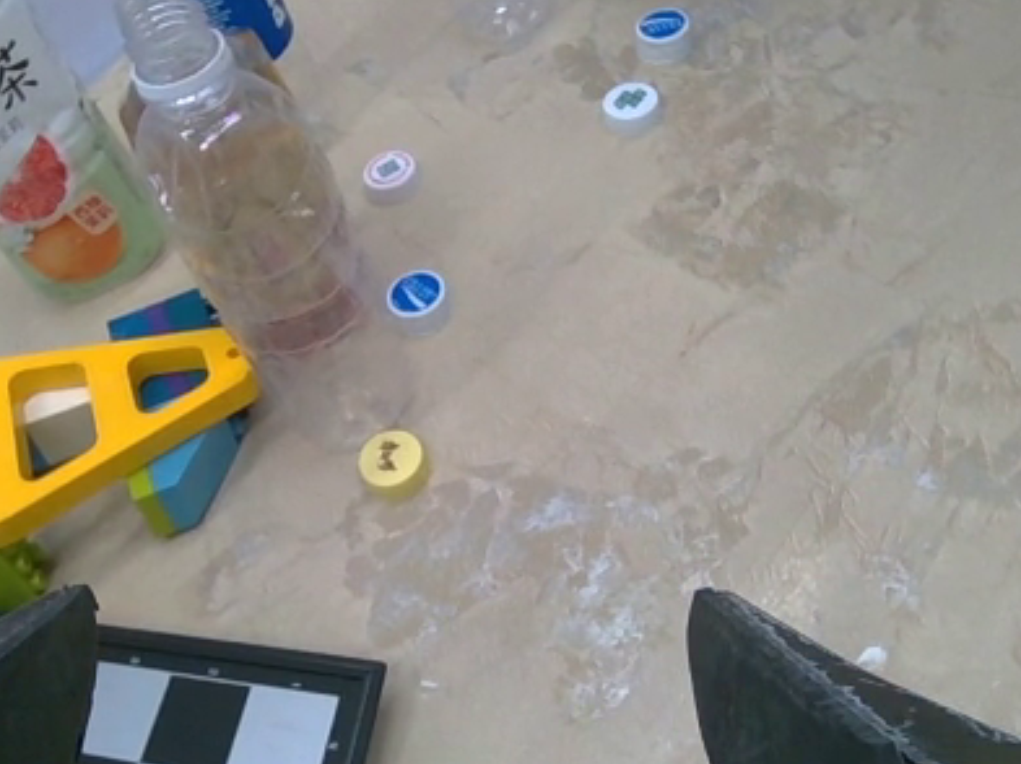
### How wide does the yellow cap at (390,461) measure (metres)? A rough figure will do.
0.03 m

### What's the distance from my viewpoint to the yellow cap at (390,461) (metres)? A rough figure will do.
0.44 m

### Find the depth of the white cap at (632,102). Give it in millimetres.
533 mm

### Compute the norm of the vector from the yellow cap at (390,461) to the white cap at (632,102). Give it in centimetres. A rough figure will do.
24 cm

